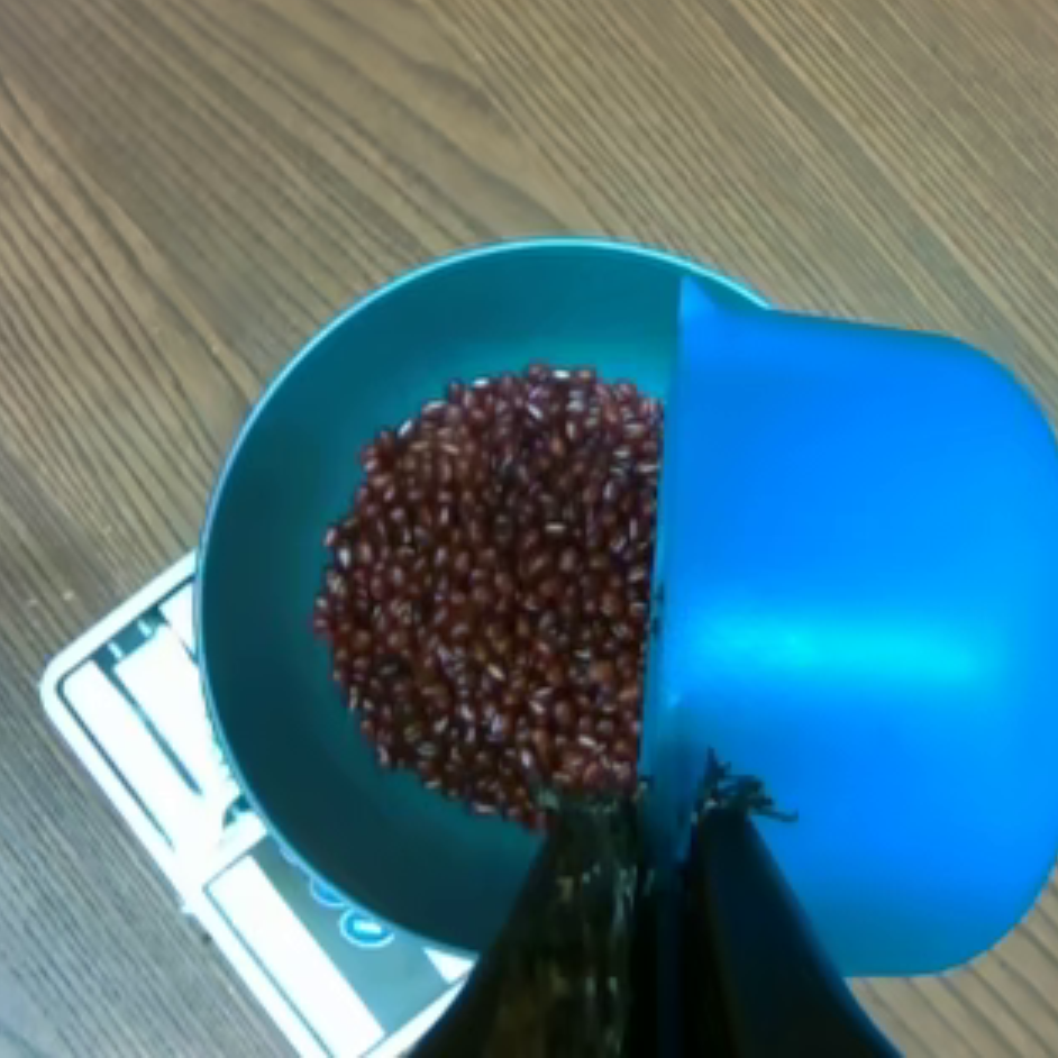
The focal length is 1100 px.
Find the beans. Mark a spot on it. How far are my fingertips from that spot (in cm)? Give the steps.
Where the fingertips would meet: at (679, 847), depth: about 9.5 cm
Beans: at (493, 587), depth: about 29.8 cm
Forward = object depth - fingertip depth = 29.8 - 9.5 = 20.3 cm
Right of the fingertips: about -5.1 cm
Down from the fingertips: about 0.4 cm
Total distance = sqrt(forward^2 + right^2 + down^2) = sqrt(20.3^2 + (-5.1)^2 + 0.4^2) = 20.9 cm
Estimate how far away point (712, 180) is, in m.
0.379
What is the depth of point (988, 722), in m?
0.096
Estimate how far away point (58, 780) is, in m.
0.328
